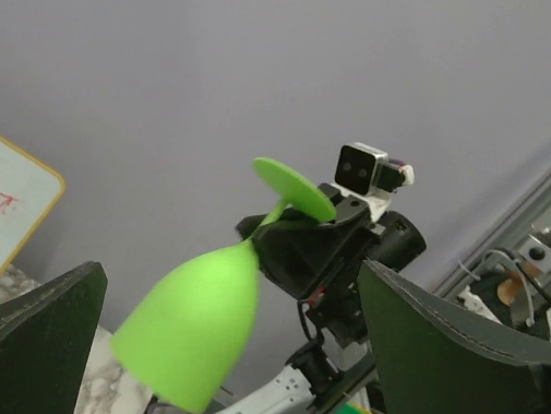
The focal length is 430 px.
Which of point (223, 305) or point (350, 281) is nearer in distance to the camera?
point (223, 305)

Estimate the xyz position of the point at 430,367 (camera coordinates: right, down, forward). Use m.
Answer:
(0.034, 0.035, 0.094)

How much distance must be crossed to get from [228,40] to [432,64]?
0.322 m

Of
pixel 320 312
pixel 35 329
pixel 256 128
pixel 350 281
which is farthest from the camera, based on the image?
pixel 256 128

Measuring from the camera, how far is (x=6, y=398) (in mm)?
85

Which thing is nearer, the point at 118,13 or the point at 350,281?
the point at 350,281

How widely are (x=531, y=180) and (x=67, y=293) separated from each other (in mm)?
781

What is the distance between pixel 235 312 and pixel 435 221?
1.871ft

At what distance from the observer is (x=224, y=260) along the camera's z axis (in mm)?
291

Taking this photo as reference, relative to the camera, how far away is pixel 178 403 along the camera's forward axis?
0.259 m

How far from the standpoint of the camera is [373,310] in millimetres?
135

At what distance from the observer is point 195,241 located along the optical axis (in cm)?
80.2

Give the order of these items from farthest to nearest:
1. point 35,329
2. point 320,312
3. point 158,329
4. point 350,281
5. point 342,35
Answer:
point 342,35 → point 320,312 → point 350,281 → point 158,329 → point 35,329

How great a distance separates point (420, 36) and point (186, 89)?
14.92 inches

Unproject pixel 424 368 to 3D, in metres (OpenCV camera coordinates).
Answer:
(0.033, 0.036, 0.097)

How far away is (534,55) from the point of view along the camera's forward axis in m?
0.664

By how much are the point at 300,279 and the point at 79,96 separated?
23.04 inches

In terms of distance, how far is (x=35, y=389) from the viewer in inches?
3.81

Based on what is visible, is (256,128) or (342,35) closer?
(342,35)

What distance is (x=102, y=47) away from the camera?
2.300 ft

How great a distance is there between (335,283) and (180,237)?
1.579 feet

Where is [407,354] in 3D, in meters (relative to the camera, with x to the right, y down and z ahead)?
(0.033, 0.037, 0.107)

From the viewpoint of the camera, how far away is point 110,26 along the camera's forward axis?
69.0 cm
